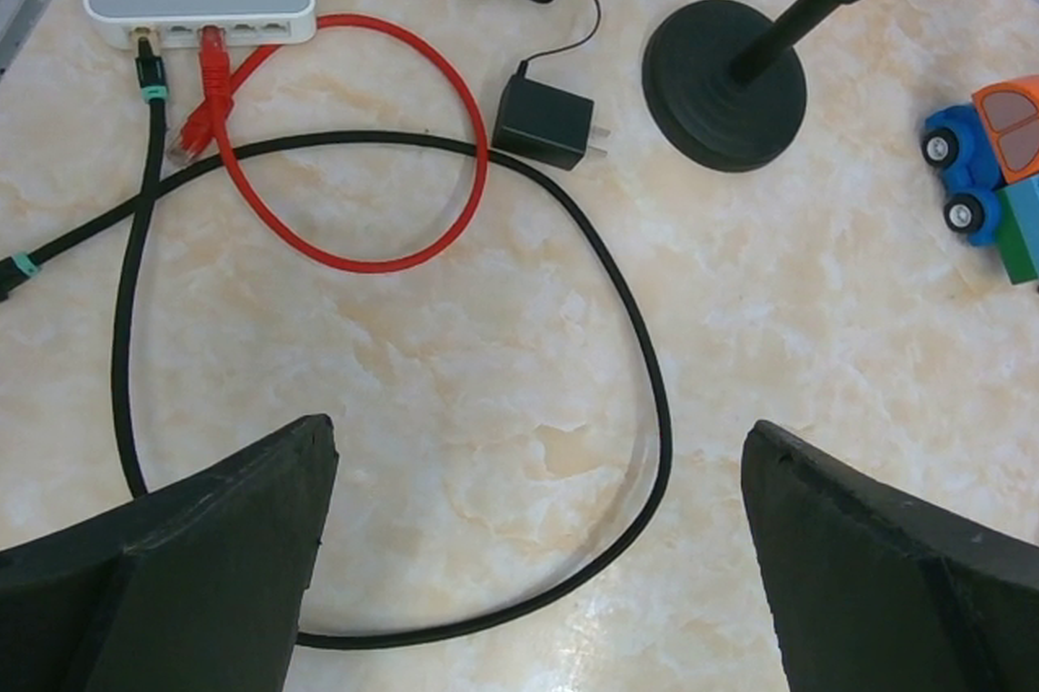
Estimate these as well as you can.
### Find the depth of the black plug located at x=541, y=134. [cm] Digits only.
37.7

### The black plug located at x=541, y=134 width, in cm? Digits only.
5.0

